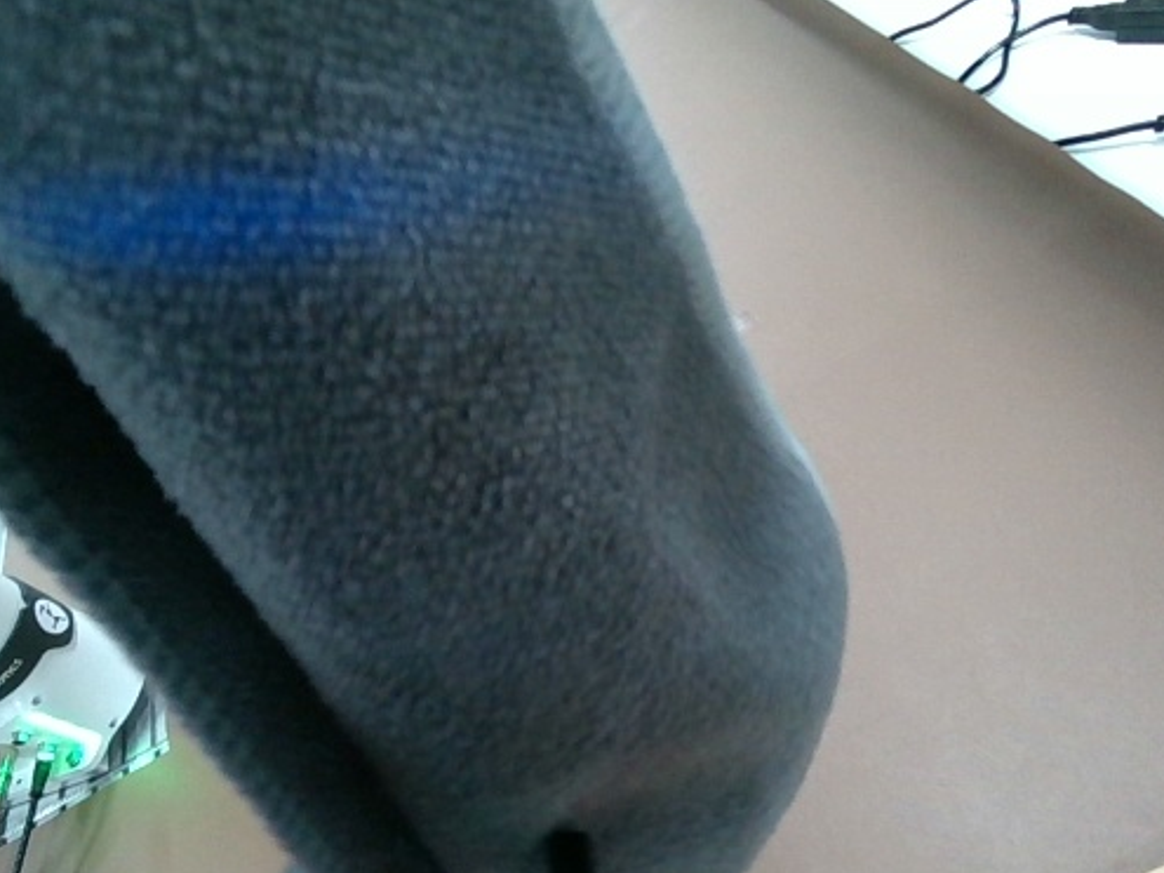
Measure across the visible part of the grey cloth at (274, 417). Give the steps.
True span ≈ 8.3 cm
Endpoints: (73, 593), (638, 102)
Apparent span = sqrt((638 - 73)^2 + (593 - 102)^2) = 749 px
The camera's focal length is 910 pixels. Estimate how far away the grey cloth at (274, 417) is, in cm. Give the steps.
Distance = focal length * true span / apparent span = 910 * 8.3 / 749 = 10.1 cm
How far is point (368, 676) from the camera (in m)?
0.12
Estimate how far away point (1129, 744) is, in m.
0.49
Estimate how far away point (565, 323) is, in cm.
10.6
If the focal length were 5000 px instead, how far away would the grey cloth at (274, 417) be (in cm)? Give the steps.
Distance = focal length * true span / apparent span = 5000 * 8.3 / 749 = 55.4 cm
